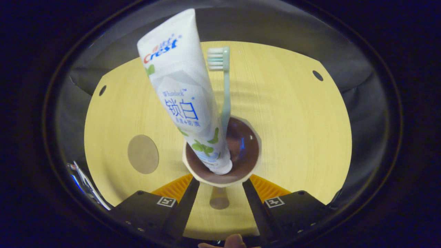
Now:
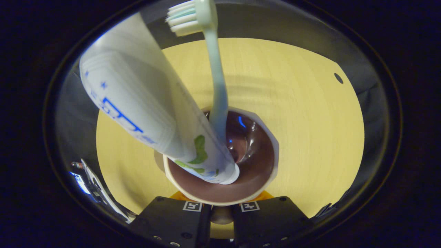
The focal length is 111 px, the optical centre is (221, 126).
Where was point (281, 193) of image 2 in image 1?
hidden
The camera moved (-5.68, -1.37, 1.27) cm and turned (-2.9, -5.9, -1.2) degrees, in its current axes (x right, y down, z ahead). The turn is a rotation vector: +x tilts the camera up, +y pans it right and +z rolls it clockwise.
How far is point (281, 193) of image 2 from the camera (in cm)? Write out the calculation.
Match in image 1: hidden, so can't triangulate
Depth ≈ 17.5 cm
